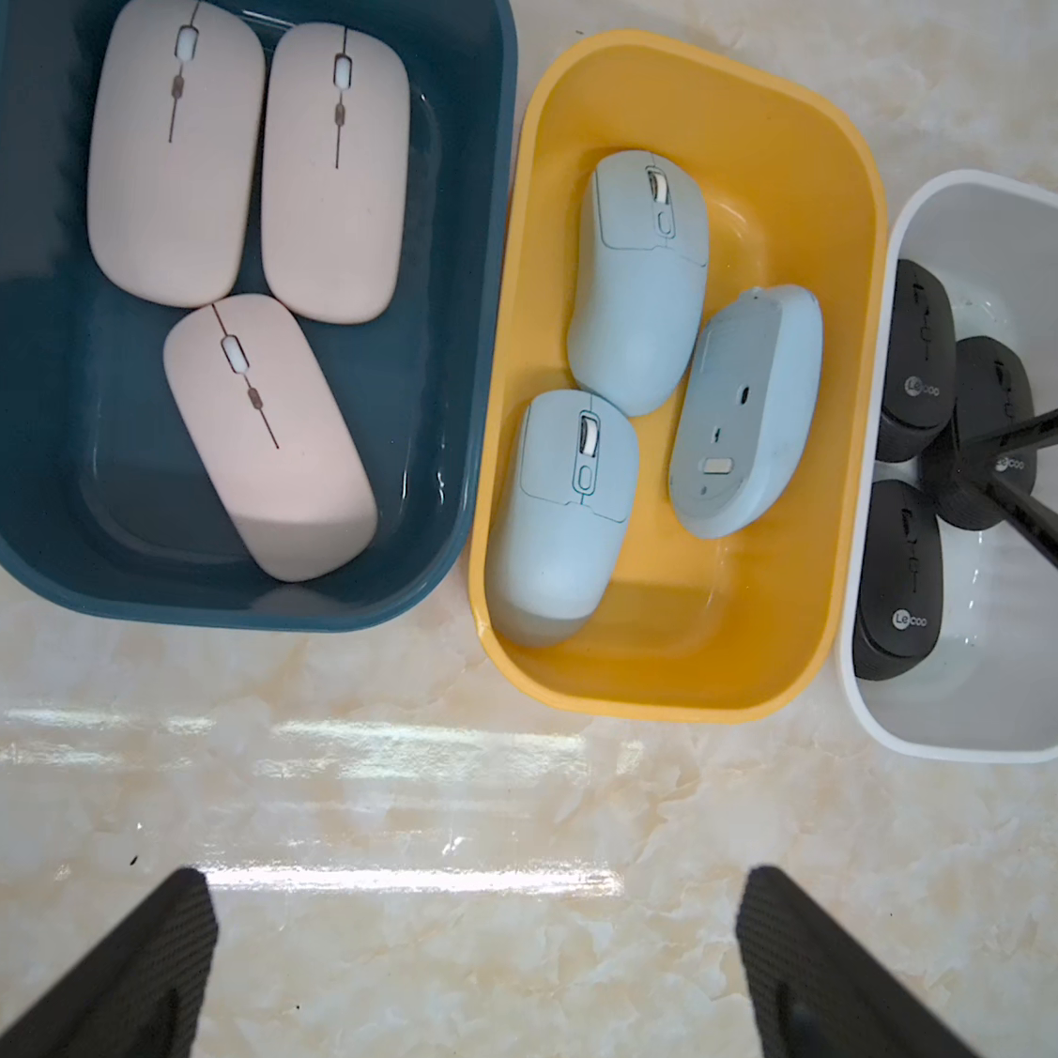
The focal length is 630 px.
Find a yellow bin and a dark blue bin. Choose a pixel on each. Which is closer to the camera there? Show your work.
Yellow bin: at (805, 603), depth ≈ 27.9 cm
Dark blue bin: at (17, 391), depth ≈ 21.3 cm
Comparison: 21.3 < 27.9
Answer: dark blue bin
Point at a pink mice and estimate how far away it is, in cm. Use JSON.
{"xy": [270, 438], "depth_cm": 24.7}
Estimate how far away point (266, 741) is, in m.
0.278
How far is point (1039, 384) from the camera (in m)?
0.349
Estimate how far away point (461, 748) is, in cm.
29.9
